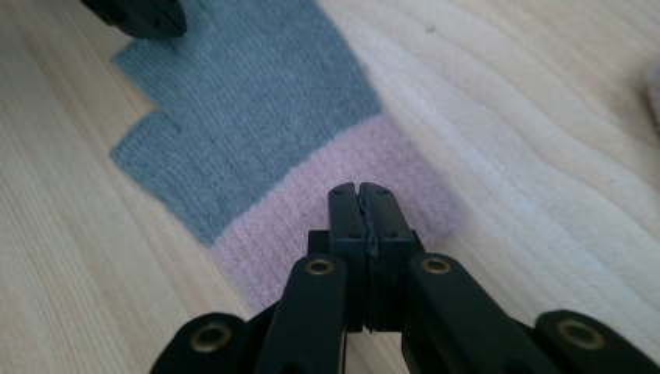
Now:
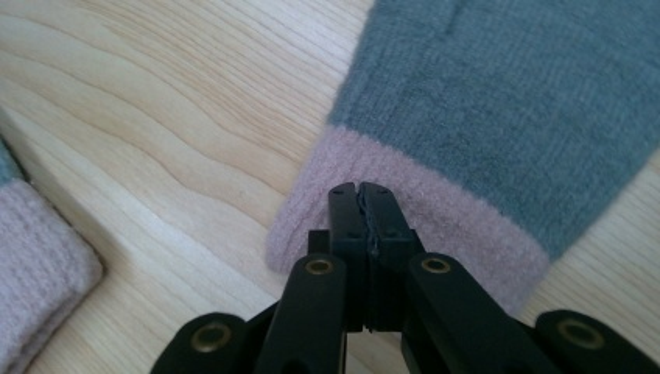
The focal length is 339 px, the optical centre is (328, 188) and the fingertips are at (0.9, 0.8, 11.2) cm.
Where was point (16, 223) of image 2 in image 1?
[397, 153]
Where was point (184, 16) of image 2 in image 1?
out of view
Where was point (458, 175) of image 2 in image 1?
out of view
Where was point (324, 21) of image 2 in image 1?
out of view
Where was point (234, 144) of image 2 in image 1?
[605, 130]
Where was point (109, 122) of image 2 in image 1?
[464, 79]
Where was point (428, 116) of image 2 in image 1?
out of view
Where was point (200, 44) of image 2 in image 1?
[573, 23]
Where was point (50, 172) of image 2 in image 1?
[392, 112]
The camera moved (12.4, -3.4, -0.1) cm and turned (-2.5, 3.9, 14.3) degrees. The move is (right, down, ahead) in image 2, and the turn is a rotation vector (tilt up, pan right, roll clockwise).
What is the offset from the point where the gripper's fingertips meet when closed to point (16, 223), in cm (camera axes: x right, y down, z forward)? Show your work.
Same point in image 1: (397, 153)
Lens distortion: small
Without the rotation = (397, 153) rotated by (2.5, -3.9, -14.3) degrees = (361, 125)
Disparity in x = 361 - 16 = 345 px
Pixels from centre = 361 - 328 = 33 px
Depth = (focal length * move right - pixels from centre * move ahead) / disparity = (339 * 12.4 - 33 * (-0.1)) / 345 = (4203.6 - (-3.3)) / 345 = 4206.9 / 345 = 12.2 cm
Right of the camera: about -11.4 cm
Down from the camera: about 1.3 cm
Offset = (right, down, depth) - fingertips = (-11.4, 1.3, 12.2) - (0.9, 0.8, 11.2) = (-12.3, 0.5, 1.0) cm
Would the fingertips close on that exact spot? no
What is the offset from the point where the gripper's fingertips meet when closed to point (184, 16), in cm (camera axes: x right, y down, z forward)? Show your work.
Same point in image 1: out of view, so can't triangulate
Depth by eye: about 14.3 cm
Right of the camera = (x - centre x) * depth / focal length = (184 - 328) * 14.3 / 339 = -6.1 cm
Down from the camera = (y - centre y) * depth / focal length = (16 - 188) * 14.3 / 339 = -7.3 cm
Offset = (right, down, depth) - fingertips = (-6.1, -7.3, 14.3) - (0.9, 0.8, 11.2) = (-7.0, -8.1, 3.1) cm
Would the fingertips close on that exact spot? no
